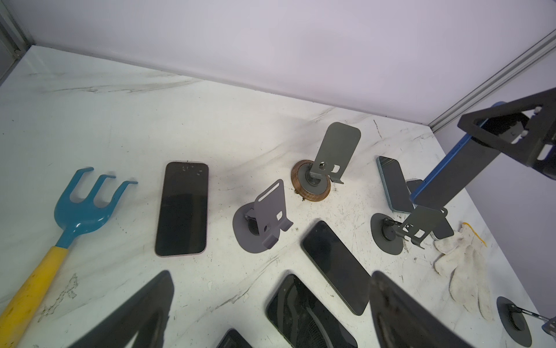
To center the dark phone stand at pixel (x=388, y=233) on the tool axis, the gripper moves 25 cm to the right and 22 cm down.
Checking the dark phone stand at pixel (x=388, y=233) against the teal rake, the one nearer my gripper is the teal rake.
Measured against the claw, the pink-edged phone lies left.
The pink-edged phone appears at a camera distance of 32 cm.
